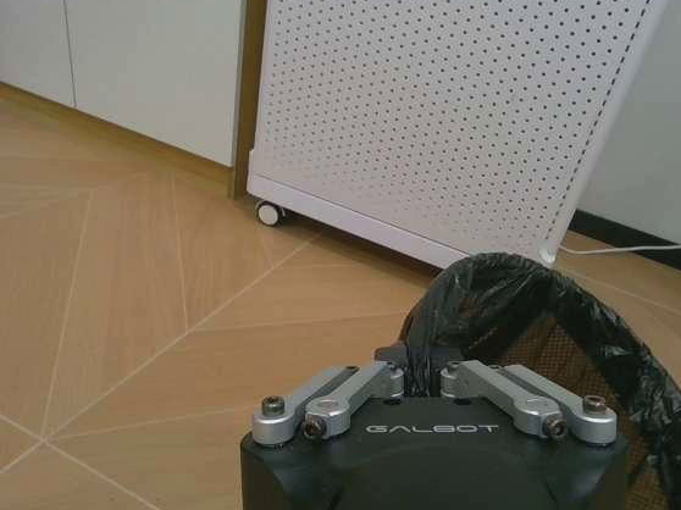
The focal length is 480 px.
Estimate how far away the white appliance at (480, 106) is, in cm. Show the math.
True size: about 55.3 cm
Edges: (260, 106), (619, 106)
Apparent size = 619 - 260 = 359 px
Depth = focal length * true size / apparent size = 480 * 55.3 / 359 = 73.9 cm
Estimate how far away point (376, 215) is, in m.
0.813
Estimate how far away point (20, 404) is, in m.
0.493
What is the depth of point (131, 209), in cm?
85.8
